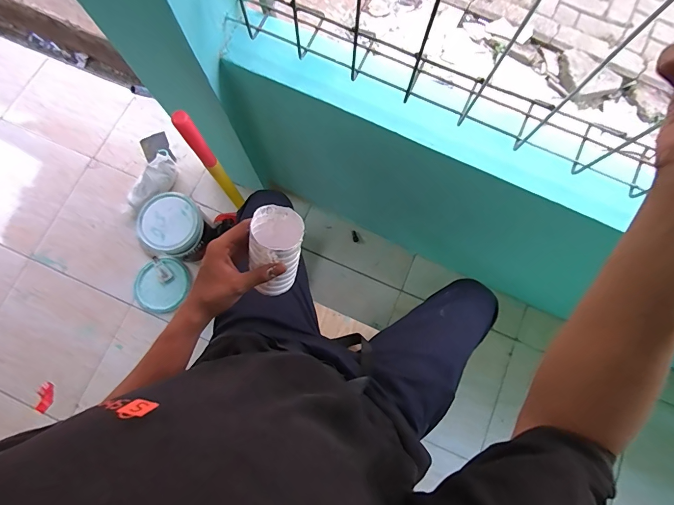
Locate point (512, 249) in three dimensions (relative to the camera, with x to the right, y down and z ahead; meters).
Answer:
(0.534, -0.008, 1.108)

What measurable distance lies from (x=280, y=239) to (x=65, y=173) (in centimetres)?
119.3

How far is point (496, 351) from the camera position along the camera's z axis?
44.82 inches

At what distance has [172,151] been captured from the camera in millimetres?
1254

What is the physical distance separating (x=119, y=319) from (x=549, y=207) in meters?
1.325

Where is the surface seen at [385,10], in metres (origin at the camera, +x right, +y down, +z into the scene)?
(0.228, -1.143, 1.719)

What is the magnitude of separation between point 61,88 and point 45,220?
1.651 feet

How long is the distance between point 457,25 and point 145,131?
4.814 feet

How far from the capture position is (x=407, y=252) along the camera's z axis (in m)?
1.250

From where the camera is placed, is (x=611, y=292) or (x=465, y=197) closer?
(x=611, y=292)

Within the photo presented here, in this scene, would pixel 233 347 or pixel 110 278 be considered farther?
pixel 110 278

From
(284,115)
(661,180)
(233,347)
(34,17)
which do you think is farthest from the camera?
(34,17)

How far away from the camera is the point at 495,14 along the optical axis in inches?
66.50

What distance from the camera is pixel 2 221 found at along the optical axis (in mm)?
1243

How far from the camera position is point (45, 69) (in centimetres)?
131.9

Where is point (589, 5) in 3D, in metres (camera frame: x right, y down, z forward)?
(1.172, -1.149, 1.690)

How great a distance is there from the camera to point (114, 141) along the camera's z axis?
1.285 metres

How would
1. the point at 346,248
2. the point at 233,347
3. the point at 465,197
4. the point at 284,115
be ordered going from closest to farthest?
the point at 233,347 < the point at 284,115 < the point at 465,197 < the point at 346,248

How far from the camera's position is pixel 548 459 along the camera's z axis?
0.950ft

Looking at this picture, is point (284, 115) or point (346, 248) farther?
point (346, 248)

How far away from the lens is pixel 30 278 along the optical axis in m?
1.140

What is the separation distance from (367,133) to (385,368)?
0.671 metres

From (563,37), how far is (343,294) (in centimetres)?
159.4
